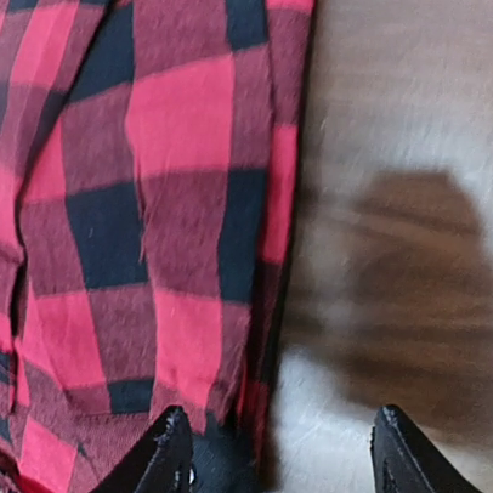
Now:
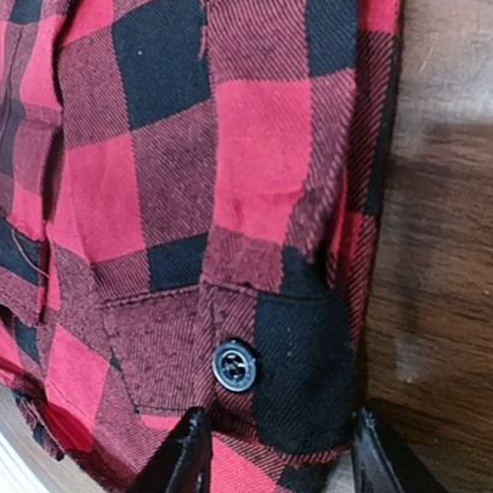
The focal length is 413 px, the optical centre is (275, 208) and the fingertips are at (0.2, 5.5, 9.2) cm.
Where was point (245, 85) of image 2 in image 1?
[175, 295]
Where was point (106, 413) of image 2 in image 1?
[76, 488]
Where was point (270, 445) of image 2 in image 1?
out of view
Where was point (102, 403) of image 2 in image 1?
[72, 480]
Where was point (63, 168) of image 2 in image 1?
[28, 299]
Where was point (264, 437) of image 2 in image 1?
out of view
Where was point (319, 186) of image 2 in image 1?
[227, 381]
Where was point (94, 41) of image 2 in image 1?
[50, 208]
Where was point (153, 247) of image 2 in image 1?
[111, 381]
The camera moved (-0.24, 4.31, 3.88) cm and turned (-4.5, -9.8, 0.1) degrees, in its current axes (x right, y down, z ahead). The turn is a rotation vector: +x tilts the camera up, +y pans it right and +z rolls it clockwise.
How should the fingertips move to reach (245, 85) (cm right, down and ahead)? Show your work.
Match in image 1: (175, 295)
Lens distortion: small
With the camera's turn undone = (175, 295) rotated by (4.5, 9.8, -0.1) degrees = (248, 260)
Disparity in y = 260 - 85 = 175 px
Pixels from centre = 260 - 208 = 52 px
Depth = (focal length * move down - pixels from centre * move ahead) / disparity = (413 * 4.31 - 52 * 3.88) / 175 = (1780.03 - 201.76) / 175 = 1578.27 / 175 = 9.0 cm
Right of the camera = (x - centre x) * depth / focal length = (245 - 275) * 9.0 / 413 = -0.7 cm
Down from the camera = (y - centre y) * depth / focal length = (85 - 208) * 9.0 / 413 = -2.7 cm
From the fingertips = (right, down, depth) - fingertips = (-0.7, -2.7, 9.0) - (0.2, 5.5, 9.2) = (-0.9, -8.2, -0.2) cm
Would closing now pinch that exact spot? no
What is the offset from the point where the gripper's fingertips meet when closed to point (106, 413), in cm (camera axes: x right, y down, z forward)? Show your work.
Match in image 1: (76, 488)
Lens distortion: too large to triangulate
Depth by eye: about 13.8 cm
Right of the camera: about -6.6 cm
Down from the camera: about 8.0 cm
From the fingertips = (right, down, depth) - fingertips = (-6.6, 8.0, 13.8) - (0.2, 5.5, 9.2) = (-6.8, 2.5, 4.6) cm
Would closing now pinch that exact spot? no
